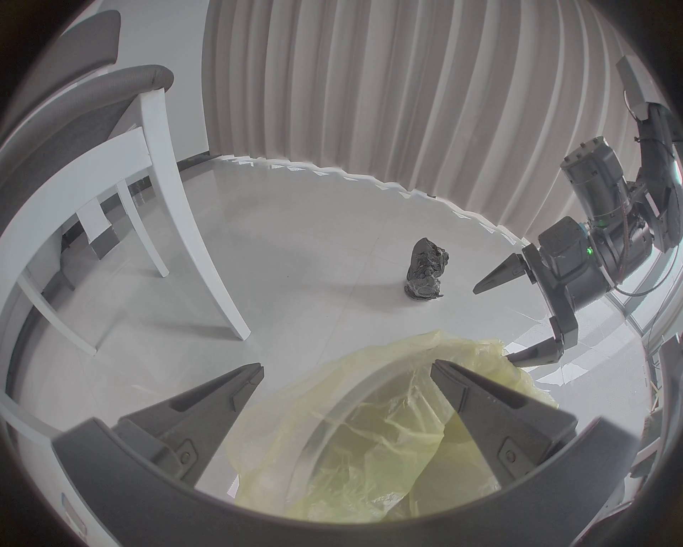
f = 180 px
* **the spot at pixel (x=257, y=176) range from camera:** 41.8 inches
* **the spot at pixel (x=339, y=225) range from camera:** 28.1 inches
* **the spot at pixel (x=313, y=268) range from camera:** 21.1 inches
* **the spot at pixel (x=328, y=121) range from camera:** 37.3 inches
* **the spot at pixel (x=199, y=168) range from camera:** 48.0 inches
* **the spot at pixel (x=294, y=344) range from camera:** 14.8 inches
